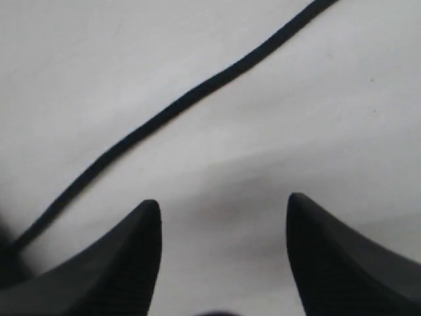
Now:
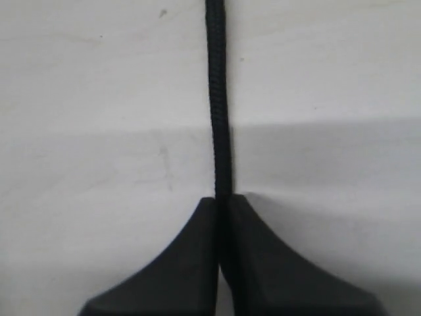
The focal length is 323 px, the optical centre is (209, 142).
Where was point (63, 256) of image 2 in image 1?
[29, 134]
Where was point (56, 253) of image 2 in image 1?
[23, 133]
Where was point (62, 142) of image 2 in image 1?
out of view
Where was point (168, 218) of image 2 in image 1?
[93, 80]
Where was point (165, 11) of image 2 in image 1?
out of view
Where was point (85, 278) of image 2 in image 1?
[50, 143]
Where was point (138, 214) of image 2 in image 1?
[71, 85]
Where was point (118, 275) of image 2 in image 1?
[72, 132]
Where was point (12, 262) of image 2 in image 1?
out of view
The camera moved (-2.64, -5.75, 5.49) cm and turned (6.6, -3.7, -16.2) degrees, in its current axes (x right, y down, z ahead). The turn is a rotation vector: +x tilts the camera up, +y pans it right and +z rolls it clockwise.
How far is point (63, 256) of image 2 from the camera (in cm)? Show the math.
Match in image 1: (29, 134)
Lens distortion: small
With the camera's turn undone = (29, 134) rotated by (-6.6, 3.7, 16.2) degrees = (60, 125)
Parallax in y = 125 - 256 = -131 px
Pixels from centre = 125 - 142 = -17 px
Depth = (focal length * move down - pixels from centre * move ahead) / parallax = (323 * (-5.75) - (-17) * 5.49) / (-131) = (-1857.25 - (-93.33)) / (-131) = -1763.92 / (-131) = 13.5 cm
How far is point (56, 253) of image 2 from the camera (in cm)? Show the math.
Match in image 1: (23, 133)
Lens distortion: small
With the camera's turn undone = (23, 133) rotated by (-6.6, 3.7, 16.2) degrees = (55, 123)
Parallax in y = 123 - 253 = -130 px
Pixels from centre = 123 - 142 = -19 px
Depth = (focal length * move down - pixels from centre * move ahead) / parallax = (323 * (-5.75) - (-19) * 5.49) / (-130) = (-1857.25 - (-104.31)) / (-130) = -1752.94 / (-130) = 13.5 cm
